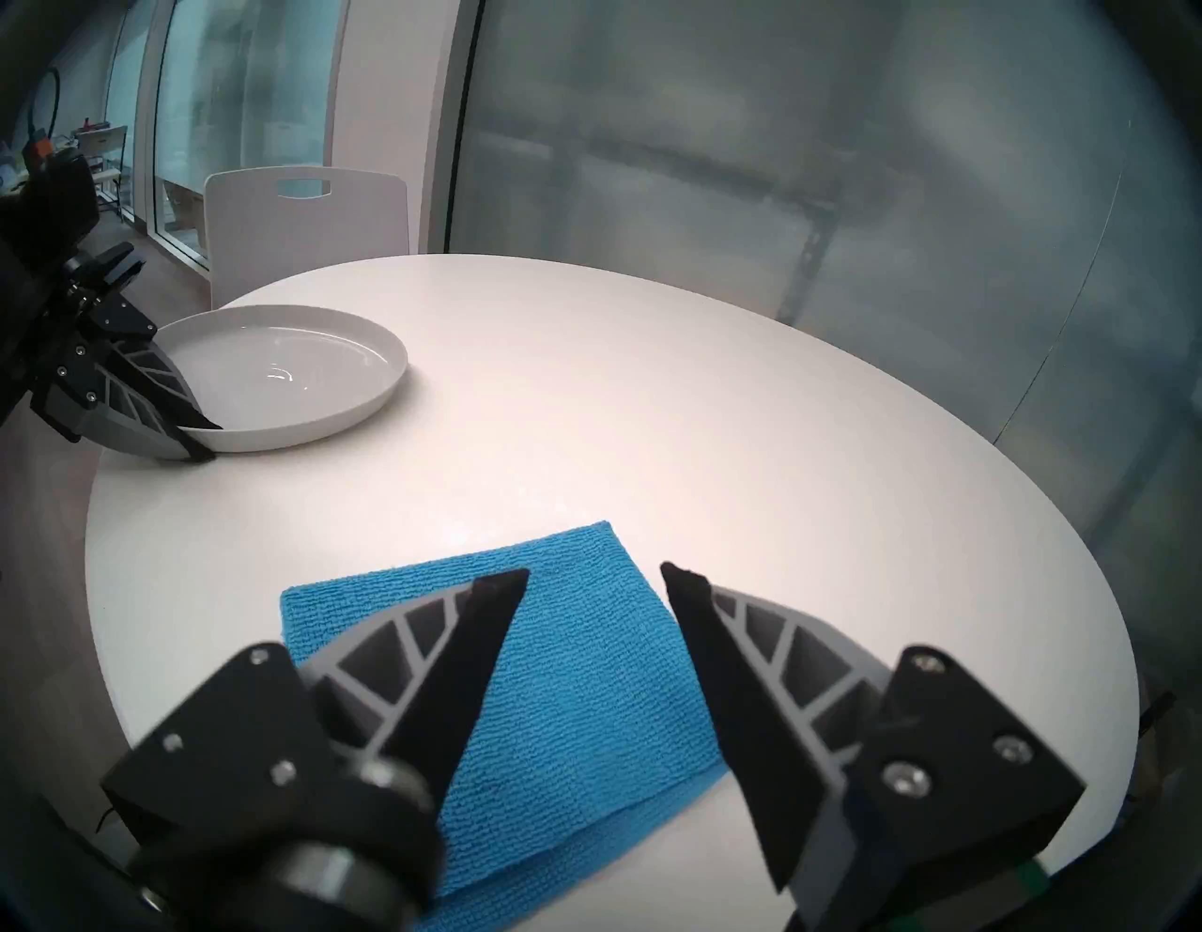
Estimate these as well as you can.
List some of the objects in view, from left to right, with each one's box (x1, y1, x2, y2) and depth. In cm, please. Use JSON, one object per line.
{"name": "white chair", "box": [204, 166, 409, 308], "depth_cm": 76.1}
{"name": "blue cloth", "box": [281, 523, 724, 932], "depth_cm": 15.0}

